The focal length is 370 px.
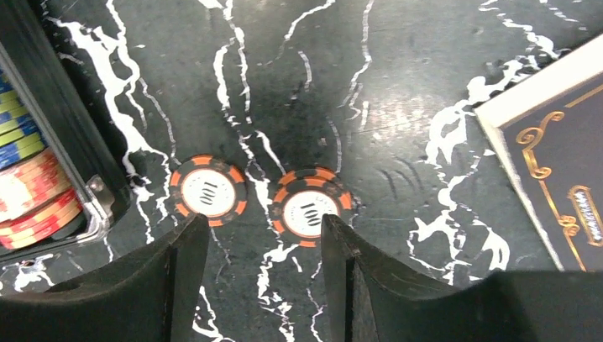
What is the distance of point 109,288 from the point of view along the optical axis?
0.226 feet

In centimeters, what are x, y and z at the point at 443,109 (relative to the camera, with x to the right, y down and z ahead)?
(6.3, -2.7, 16.6)

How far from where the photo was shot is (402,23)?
0.151m

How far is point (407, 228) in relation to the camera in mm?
192

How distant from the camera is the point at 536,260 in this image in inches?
7.80

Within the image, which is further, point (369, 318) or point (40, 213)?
point (40, 213)

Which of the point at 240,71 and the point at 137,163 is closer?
the point at 240,71

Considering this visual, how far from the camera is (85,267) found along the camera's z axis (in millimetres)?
212

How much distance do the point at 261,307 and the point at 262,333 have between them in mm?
22

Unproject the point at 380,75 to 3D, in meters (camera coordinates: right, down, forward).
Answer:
(0.034, -0.041, 0.160)

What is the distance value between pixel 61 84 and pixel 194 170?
6.7cm

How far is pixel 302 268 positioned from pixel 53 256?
0.151m

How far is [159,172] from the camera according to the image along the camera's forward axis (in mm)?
183

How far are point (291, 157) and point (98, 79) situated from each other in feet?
0.319

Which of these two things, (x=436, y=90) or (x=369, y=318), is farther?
(x=436, y=90)

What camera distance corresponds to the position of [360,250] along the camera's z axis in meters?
0.100

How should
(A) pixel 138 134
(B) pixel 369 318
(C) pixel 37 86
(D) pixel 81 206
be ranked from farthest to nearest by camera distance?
(A) pixel 138 134, (D) pixel 81 206, (C) pixel 37 86, (B) pixel 369 318

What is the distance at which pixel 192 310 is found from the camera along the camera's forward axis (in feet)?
0.387

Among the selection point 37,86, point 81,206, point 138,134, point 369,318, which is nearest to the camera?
point 369,318

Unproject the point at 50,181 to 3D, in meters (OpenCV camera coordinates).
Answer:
(-0.104, 0.004, 0.144)

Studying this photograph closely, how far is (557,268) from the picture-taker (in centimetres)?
19.7

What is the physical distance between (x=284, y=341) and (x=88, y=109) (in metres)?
0.178

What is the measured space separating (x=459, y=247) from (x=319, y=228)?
0.249 ft
